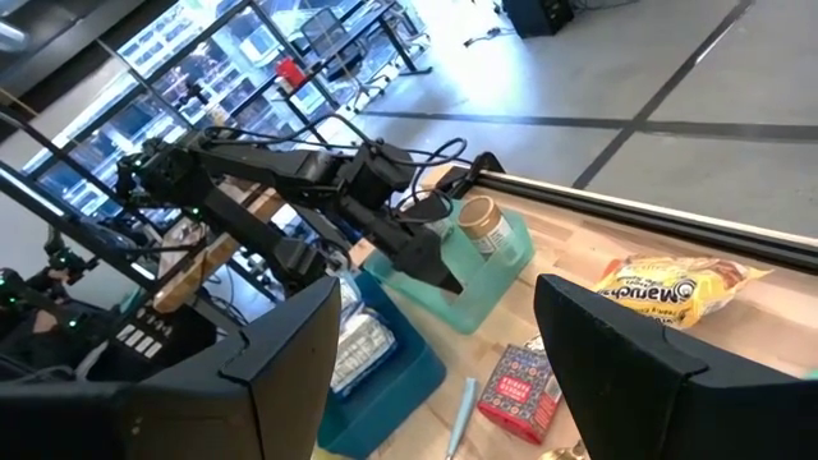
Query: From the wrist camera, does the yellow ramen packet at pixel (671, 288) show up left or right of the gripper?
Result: Right.
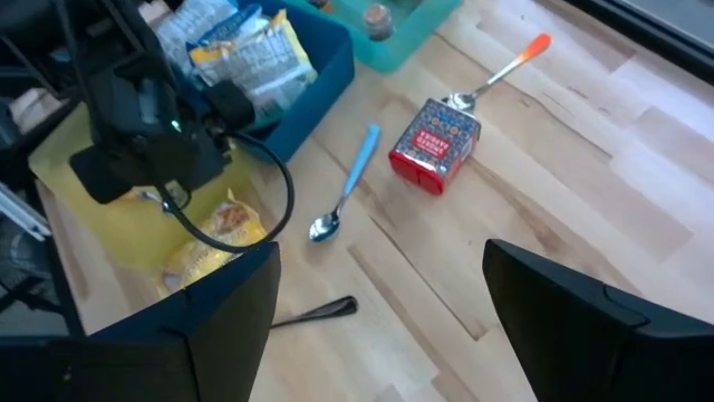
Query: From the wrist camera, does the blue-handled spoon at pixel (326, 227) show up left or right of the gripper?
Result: Left.
